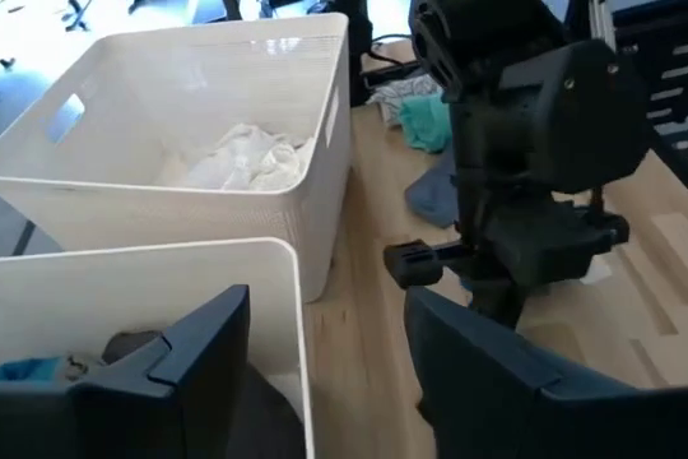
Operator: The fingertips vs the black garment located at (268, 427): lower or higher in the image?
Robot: higher
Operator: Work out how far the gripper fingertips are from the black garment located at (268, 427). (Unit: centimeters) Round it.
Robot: roughly 27 cm
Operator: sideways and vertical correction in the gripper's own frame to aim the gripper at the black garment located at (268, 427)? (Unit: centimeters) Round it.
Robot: 3 cm to the left, 21 cm down
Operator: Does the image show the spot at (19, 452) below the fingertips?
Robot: yes
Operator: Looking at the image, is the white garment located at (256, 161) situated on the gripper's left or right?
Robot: left
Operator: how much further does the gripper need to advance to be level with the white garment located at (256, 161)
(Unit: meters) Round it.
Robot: roughly 0.43 m
